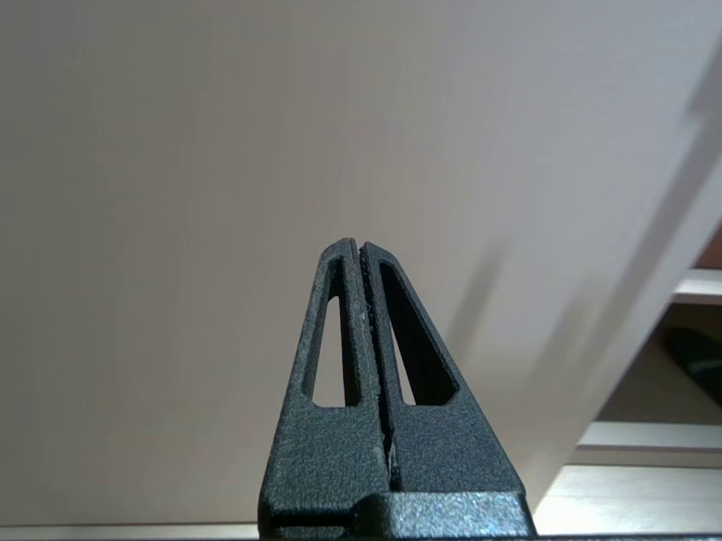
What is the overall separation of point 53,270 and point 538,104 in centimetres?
48.0

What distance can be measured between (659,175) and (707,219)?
0.09m

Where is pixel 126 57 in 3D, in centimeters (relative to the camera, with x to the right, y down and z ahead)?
(-18.2, -16.6, 37.3)

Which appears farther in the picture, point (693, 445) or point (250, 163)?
point (693, 445)

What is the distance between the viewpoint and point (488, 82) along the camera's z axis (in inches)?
16.59

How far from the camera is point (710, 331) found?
3.988 ft

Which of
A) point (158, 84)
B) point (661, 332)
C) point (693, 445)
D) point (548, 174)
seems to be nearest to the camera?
point (158, 84)

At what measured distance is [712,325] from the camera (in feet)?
4.05

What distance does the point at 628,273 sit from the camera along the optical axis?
1.858 ft

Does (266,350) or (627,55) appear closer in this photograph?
(627,55)

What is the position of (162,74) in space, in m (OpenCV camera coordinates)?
(-0.157, -0.155, 0.383)

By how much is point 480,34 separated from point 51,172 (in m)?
0.38

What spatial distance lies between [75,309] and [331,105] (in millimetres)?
344

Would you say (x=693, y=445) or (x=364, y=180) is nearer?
(x=364, y=180)

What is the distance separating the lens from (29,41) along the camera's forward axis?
35.7 cm

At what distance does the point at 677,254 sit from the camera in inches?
22.00

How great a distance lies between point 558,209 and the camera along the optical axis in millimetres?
504

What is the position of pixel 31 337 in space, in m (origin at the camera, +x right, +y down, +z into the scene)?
(-0.368, 0.075, 0.523)

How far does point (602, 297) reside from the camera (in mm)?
582

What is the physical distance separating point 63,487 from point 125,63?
63.9cm

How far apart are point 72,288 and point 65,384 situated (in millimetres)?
155

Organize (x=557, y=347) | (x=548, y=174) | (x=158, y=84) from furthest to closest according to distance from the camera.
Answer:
1. (x=557, y=347)
2. (x=548, y=174)
3. (x=158, y=84)

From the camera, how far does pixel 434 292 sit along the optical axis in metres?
0.55
